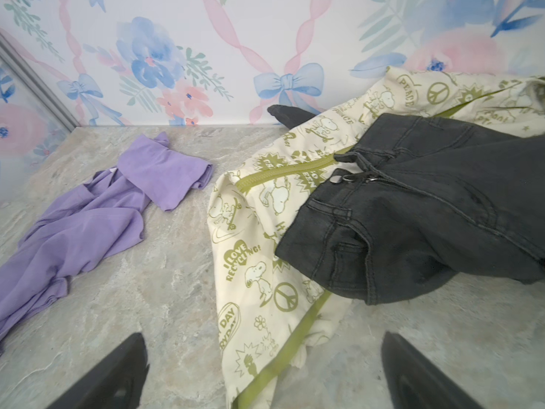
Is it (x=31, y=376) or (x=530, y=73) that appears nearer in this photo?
(x=31, y=376)

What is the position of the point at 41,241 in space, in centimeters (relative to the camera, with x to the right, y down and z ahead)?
(-39.8, 6.0, 41.5)

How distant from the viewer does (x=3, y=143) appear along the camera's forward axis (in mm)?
615

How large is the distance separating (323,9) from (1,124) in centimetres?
80.4

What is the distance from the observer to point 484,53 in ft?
1.277

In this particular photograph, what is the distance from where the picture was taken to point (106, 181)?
0.496 m

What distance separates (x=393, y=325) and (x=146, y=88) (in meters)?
0.668

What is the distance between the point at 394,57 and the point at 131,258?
547 mm

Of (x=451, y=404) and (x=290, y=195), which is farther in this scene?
(x=290, y=195)

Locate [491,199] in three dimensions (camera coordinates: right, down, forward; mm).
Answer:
(206, -5, 240)

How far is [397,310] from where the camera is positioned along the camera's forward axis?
11.85 inches

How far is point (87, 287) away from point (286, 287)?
345 millimetres

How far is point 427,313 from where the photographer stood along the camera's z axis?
0.963ft

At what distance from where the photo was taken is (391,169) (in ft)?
0.978

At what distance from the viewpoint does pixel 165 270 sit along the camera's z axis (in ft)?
1.283

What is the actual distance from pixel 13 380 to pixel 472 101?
747mm

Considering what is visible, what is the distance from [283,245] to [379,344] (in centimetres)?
15.0

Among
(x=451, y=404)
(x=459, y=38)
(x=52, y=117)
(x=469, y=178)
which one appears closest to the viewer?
(x=451, y=404)

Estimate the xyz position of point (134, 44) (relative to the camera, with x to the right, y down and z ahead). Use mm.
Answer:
(-290, -315, 514)

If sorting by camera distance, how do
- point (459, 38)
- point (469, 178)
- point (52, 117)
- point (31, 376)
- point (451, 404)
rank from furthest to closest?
point (52, 117), point (459, 38), point (31, 376), point (469, 178), point (451, 404)

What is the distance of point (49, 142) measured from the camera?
711 millimetres

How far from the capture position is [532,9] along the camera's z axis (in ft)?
1.124

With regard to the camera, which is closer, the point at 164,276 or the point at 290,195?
the point at 290,195
